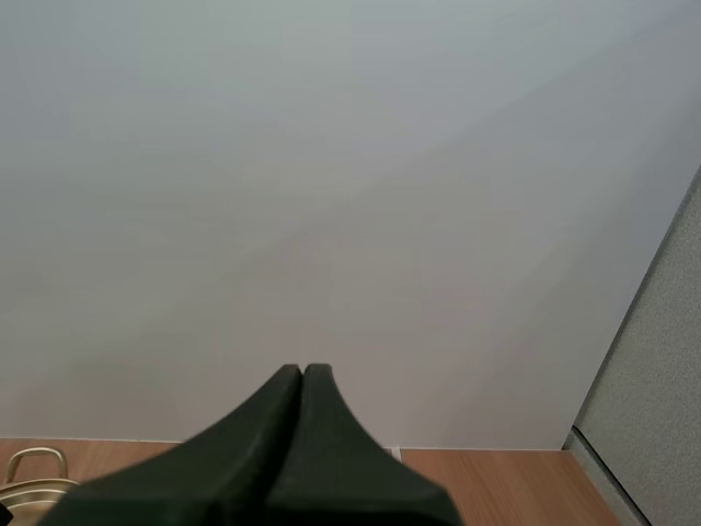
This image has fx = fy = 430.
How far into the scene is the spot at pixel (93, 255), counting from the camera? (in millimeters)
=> Approx. 439 millimeters.
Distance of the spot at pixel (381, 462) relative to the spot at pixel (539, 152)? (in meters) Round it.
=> Approx. 0.42 meters.
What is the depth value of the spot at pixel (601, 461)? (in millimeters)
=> Approx. 578 millimeters.
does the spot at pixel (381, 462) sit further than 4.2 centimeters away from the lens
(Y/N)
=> Y.
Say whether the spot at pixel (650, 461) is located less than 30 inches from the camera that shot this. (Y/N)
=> Y.
